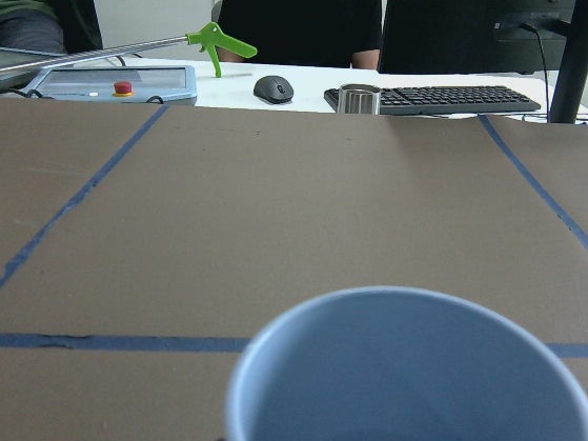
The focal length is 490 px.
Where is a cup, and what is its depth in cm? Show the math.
Location: (359, 98)
Edge pixels: (339, 98), (380, 99)
Apparent span = √((380 − 339)² + (99 − 98)²) = 41 px
Real span ≈ 5.5 cm
Distance from the camera = focal length × real span ÷ apparent span = 490 × 5.5 ÷ 41 = 65.7 cm
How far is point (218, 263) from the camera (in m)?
0.32
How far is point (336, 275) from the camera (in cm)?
31.9
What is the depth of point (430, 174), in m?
0.47
